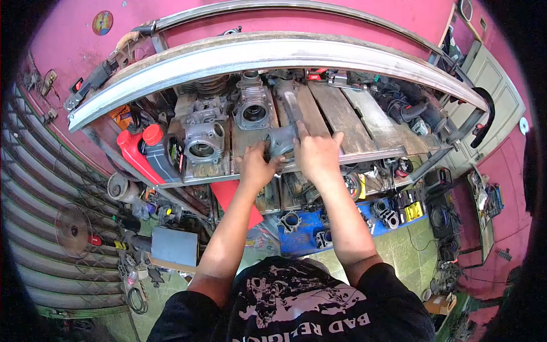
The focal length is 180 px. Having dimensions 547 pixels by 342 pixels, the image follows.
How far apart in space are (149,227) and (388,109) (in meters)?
2.174

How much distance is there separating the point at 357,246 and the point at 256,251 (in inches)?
41.29

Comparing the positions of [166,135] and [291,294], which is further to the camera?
[166,135]

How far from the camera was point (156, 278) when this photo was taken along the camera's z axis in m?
1.196

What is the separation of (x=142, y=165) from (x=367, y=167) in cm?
123.3

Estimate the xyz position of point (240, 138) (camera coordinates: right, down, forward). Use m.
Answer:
(-0.095, -0.112, 0.576)

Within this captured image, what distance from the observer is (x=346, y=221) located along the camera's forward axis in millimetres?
317

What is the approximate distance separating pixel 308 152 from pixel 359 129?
0.411 meters

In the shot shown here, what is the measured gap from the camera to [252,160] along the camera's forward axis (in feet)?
1.359

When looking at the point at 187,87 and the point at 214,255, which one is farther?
the point at 187,87

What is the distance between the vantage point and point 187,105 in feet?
2.199

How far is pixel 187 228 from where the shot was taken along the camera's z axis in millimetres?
1391

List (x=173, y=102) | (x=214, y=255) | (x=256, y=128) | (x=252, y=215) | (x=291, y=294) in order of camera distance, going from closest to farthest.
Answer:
1. (x=291, y=294)
2. (x=214, y=255)
3. (x=256, y=128)
4. (x=173, y=102)
5. (x=252, y=215)

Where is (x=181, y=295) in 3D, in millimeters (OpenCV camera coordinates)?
(-178, 252, 258)

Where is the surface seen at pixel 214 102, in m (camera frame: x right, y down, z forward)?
(-0.188, -0.238, 0.551)

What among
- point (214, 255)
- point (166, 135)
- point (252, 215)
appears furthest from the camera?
point (252, 215)

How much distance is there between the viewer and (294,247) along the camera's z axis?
38.54 inches

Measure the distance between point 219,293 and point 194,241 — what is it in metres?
0.826

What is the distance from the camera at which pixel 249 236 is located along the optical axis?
124.8 cm

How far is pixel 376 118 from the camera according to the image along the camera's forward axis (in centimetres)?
63.9

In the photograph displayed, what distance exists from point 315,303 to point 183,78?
1.324ft

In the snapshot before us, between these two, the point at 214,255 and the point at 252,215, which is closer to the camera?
the point at 214,255

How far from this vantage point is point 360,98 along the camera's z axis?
70.8cm
